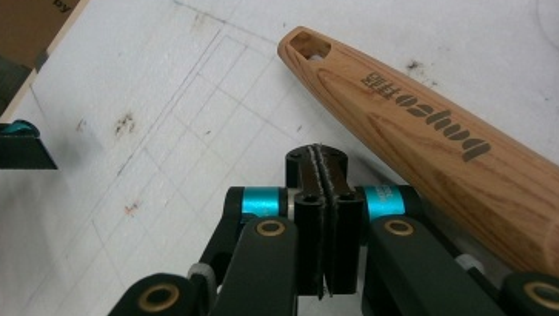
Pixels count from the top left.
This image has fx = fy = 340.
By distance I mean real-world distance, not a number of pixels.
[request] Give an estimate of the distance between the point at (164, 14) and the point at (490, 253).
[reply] 22 centimetres
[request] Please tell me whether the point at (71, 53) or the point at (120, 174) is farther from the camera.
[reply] The point at (71, 53)
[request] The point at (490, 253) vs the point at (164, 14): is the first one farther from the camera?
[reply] No
